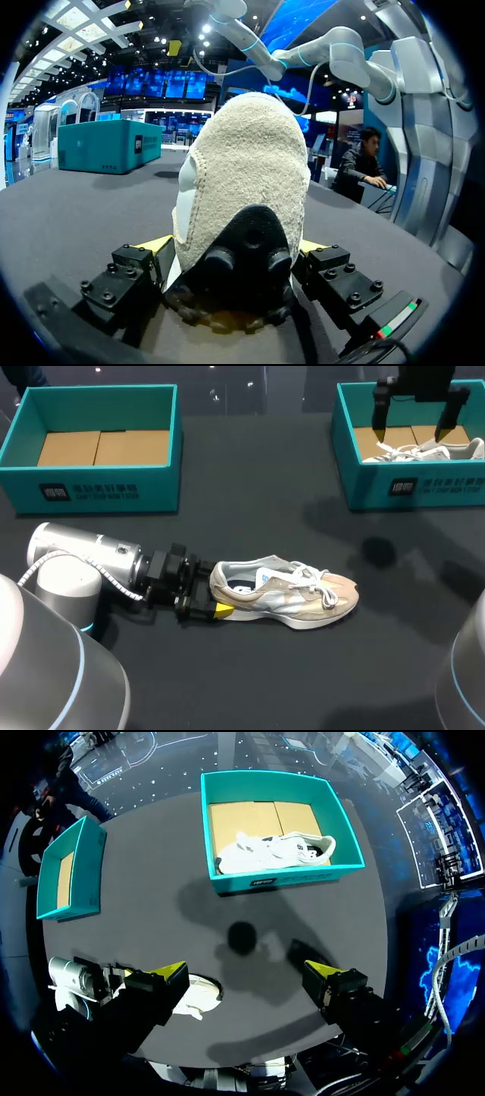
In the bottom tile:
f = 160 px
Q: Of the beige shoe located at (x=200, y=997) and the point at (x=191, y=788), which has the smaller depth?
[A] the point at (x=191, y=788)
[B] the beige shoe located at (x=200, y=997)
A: [B]
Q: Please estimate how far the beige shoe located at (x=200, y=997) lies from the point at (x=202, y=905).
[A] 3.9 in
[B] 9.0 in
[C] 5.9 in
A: [B]
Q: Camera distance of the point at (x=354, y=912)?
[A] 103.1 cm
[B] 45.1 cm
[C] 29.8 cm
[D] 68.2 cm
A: [B]
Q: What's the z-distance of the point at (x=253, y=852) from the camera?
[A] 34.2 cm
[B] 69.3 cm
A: [A]
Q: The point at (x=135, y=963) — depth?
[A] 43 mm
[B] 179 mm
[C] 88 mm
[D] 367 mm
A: [D]
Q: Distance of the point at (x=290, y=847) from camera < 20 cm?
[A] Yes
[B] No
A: [B]
